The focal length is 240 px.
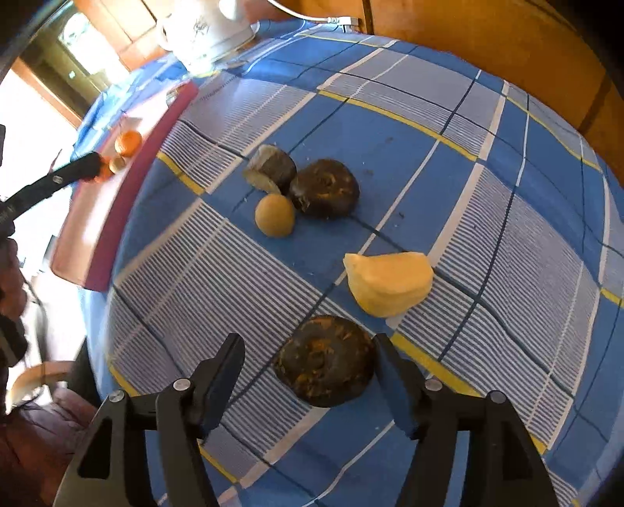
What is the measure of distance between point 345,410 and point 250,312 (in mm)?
83

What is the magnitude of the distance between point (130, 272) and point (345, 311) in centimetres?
17.2

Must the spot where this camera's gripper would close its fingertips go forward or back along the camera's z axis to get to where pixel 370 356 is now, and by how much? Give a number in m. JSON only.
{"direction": "back", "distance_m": 0.027}

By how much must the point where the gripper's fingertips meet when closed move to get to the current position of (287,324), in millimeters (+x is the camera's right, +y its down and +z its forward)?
(-13, -6, 10)

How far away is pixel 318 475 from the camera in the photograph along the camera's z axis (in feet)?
0.339

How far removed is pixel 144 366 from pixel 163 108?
368 millimetres

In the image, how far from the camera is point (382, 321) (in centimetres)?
12.9

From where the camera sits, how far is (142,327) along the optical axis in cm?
15.5

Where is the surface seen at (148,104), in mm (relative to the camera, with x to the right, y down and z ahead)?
(-258, -272, 250)

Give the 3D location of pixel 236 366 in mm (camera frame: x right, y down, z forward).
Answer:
(-32, 42, 98)

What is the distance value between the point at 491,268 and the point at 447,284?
0.037 metres

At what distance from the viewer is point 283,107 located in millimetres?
195

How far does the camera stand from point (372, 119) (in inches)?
6.70

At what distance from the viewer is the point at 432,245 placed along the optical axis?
0.440ft

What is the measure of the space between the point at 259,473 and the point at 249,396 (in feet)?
0.179

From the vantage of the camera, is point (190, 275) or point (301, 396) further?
point (190, 275)

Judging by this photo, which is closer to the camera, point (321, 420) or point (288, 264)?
point (321, 420)

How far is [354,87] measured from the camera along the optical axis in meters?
0.186

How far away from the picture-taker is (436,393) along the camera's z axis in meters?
0.067

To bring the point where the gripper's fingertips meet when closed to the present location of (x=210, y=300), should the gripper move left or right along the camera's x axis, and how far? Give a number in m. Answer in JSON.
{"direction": "left", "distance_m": 0.067}

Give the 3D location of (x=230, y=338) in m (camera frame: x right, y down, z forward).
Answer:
(-0.035, 0.030, 0.102)

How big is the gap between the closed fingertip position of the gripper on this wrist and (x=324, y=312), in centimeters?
1.8

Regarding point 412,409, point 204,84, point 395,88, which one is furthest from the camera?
point 204,84

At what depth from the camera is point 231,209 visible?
171 mm

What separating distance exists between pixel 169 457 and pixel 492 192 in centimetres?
22.4

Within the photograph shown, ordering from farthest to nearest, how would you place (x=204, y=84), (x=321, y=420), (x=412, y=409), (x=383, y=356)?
(x=204, y=84)
(x=321, y=420)
(x=383, y=356)
(x=412, y=409)

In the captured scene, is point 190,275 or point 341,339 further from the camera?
point 190,275
